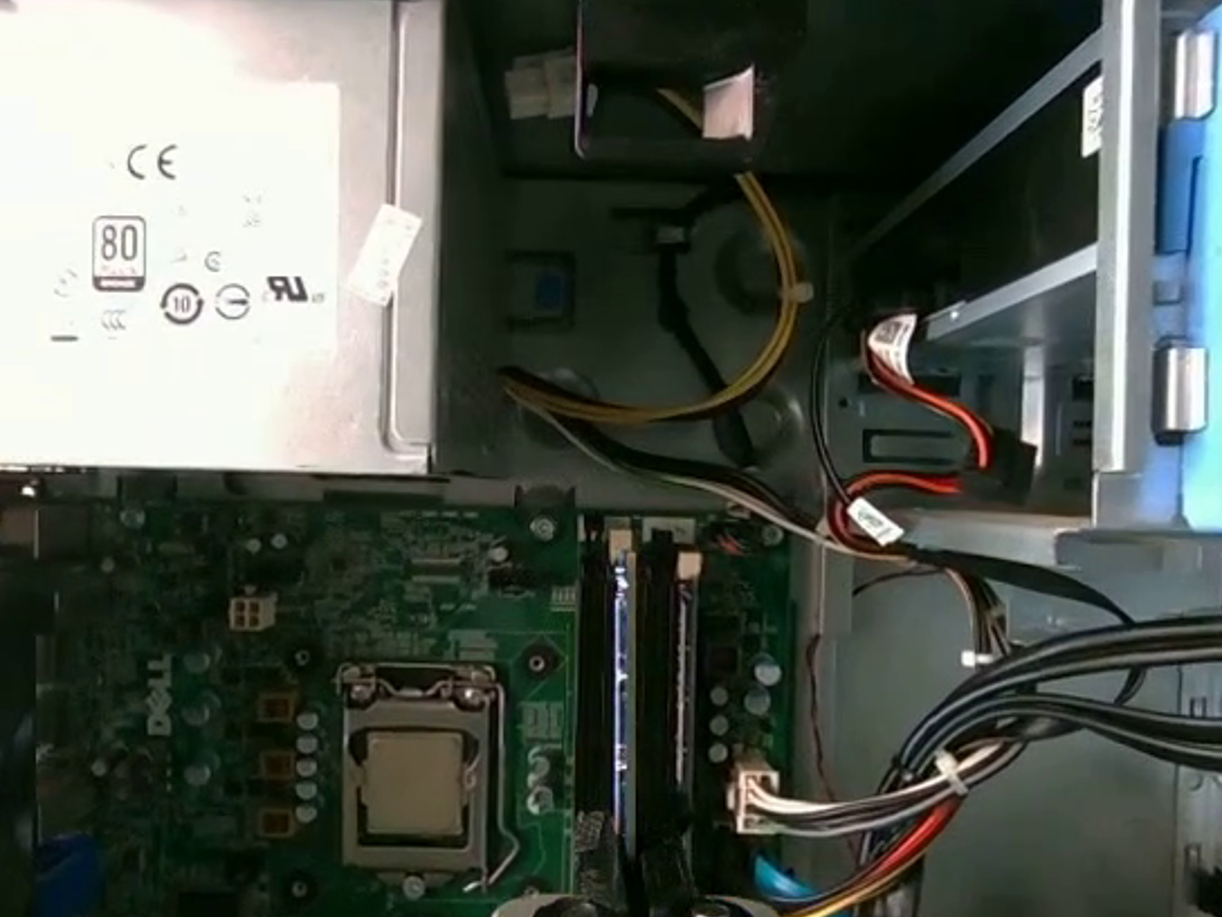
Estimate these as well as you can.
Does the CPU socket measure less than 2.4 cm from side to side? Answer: no
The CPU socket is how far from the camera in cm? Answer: 28.0
